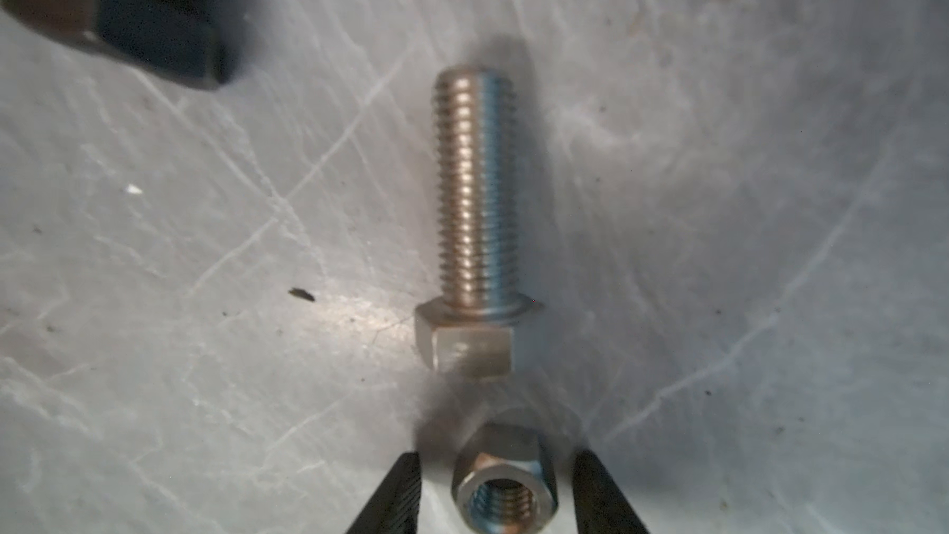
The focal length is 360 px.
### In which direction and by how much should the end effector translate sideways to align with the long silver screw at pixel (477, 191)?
0.2 centimeters left

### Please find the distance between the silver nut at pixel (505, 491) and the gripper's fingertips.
0.6 centimeters

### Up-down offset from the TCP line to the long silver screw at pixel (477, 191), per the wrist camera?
7.0 centimeters up

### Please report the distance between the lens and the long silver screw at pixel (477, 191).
6.4 centimeters

